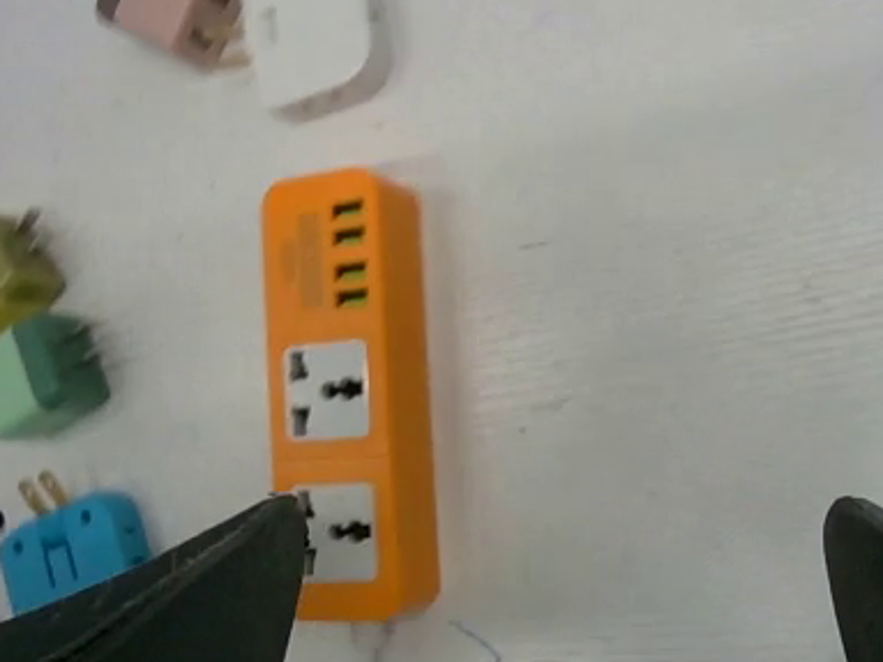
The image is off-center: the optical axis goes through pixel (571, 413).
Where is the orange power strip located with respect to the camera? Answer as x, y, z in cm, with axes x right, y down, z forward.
-8.1, -6.4, 31.7
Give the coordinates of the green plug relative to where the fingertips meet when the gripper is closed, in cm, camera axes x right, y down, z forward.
-21.5, -3.3, 21.5
